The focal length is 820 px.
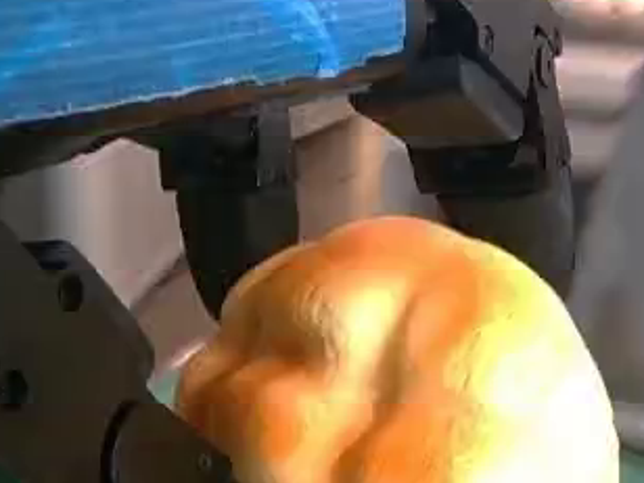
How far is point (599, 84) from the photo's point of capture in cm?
98.3

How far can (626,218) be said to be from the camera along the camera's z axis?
81.5 centimetres

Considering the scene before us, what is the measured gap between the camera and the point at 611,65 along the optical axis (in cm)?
98.5

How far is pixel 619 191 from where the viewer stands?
2.630ft

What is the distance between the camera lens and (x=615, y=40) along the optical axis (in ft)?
3.399

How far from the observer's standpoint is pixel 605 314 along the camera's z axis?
2.907 ft

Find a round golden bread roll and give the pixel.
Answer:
(406, 442)
